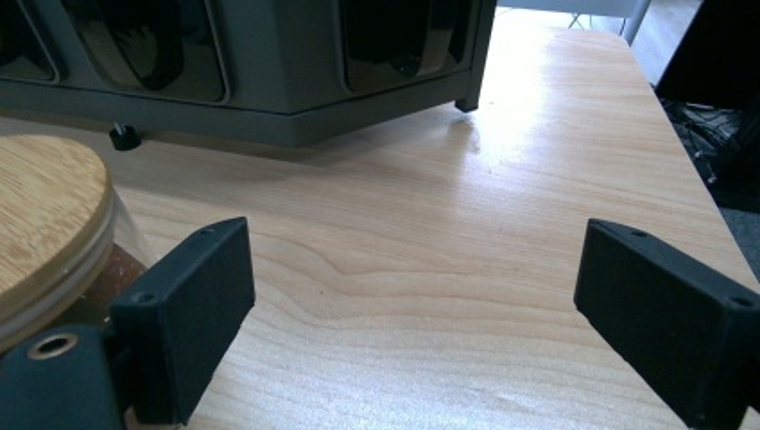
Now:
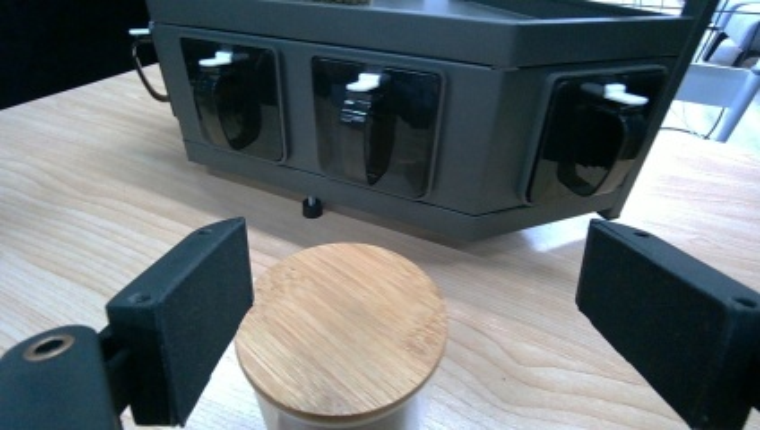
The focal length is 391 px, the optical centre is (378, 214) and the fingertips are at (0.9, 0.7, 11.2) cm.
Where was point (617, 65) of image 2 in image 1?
out of view
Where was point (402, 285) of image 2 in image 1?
[54, 176]
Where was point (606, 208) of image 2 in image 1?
[462, 98]
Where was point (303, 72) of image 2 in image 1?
out of view
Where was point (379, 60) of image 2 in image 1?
out of view
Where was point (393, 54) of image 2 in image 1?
out of view
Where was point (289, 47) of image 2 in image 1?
out of view
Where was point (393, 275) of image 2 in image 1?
[51, 166]
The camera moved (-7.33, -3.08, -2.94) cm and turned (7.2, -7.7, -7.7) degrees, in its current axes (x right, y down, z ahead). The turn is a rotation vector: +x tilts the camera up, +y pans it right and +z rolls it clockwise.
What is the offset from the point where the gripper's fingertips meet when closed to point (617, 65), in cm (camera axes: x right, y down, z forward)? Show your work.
Match in image 1: out of view, so can't triangulate
Depth ≈ 21.7 cm
Right of the camera ≈ 13.4 cm
Down from the camera ≈ -8.4 cm
From the fingertips = (right, down, depth) − fingertips = (13.4, -8.4, 21.7) − (0.9, 0.7, 11.2) = (12.5, -9.1, 10.5) cm
Between the fingers? no
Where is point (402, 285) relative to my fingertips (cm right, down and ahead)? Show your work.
Match in image 1: (54, 176)
Lens distortion: small
With the camera's turn undone = (54, 176) rotated by (-7.2, 7.7, 7.7) degrees = (141, 191)
Parallax in x = 141 − 402 = -261 px
Pixels from centre = 141 − 378 = -237 px
Depth = (focal length × move right − pixels from centre × move ahead) ÷ parallax = (391 × (-7.33) − (-237) × (-2.94)) ÷ (-261) = (-2866.03 − 696.78) ÷ (-261) = -3562.81 ÷ (-261) = 13.7 cm
Right of the camera = (x − centre x) × depth ÷ focal length = (402 − 378) × 13.7 ÷ 391 = 0.8 cm
Down from the camera = (y − centre y) × depth ÷ focal length = (285 − 214) × 13.7 ÷ 391 = 2.5 cm
From the fingertips = (right, down, depth) − fingertips = (0.8, 2.5, 13.7) − (0.9, 0.7, 11.2) = (-0.1, 1.8, 2.5) cm
Between the fingers? no
